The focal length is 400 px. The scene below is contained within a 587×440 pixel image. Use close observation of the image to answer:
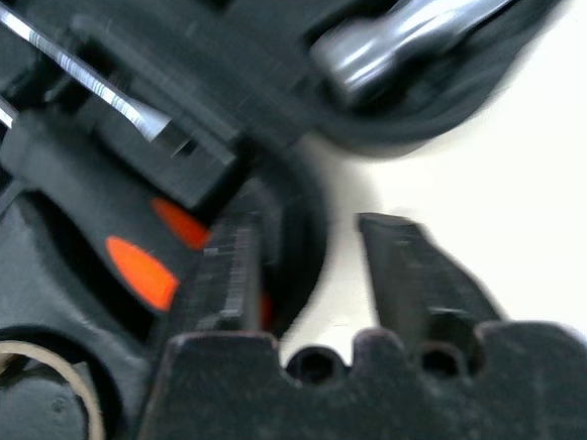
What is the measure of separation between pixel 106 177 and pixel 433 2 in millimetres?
98

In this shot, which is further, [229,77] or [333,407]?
[229,77]

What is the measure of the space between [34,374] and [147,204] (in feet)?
0.196

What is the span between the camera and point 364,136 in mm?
113

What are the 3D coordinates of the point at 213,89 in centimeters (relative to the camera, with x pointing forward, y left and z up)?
(10.9, 2.2, 3.6)

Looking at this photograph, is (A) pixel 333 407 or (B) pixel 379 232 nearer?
(A) pixel 333 407

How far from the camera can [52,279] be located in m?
0.103

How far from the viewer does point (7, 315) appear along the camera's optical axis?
102mm

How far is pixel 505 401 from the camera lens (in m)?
0.053

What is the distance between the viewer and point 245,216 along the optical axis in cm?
10.9

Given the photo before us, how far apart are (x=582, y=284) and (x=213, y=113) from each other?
0.113 metres

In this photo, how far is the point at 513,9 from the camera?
0.108 metres

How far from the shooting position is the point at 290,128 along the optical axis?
0.110 metres

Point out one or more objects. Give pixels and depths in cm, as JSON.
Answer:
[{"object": "hammer", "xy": [408, 29], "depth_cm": 10.6}]

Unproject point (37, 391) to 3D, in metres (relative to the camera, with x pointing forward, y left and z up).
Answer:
(0.110, 0.072, -0.048)

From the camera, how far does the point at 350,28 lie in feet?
0.355

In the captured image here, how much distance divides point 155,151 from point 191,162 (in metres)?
0.011
